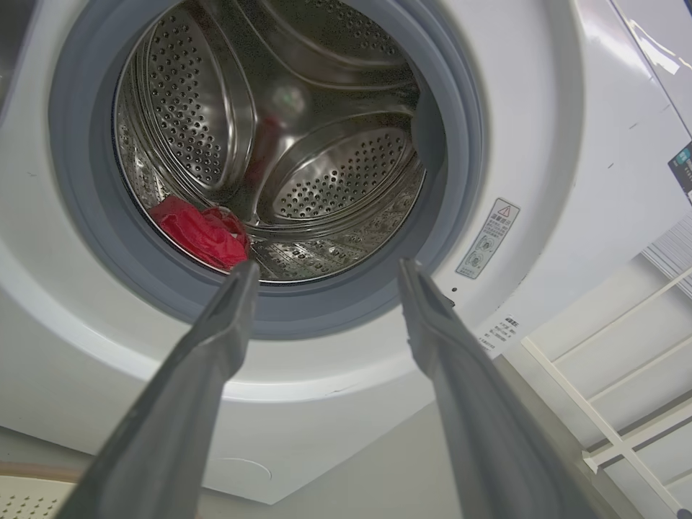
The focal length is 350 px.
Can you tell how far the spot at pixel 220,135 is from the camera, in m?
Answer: 0.625 m
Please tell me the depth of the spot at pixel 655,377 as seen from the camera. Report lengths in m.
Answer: 2.011 m
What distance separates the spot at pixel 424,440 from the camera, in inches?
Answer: 39.6 in
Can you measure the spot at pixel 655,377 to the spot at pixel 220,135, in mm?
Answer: 2572 mm
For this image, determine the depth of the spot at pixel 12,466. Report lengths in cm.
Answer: 30.6 cm
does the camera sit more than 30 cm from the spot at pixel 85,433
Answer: yes
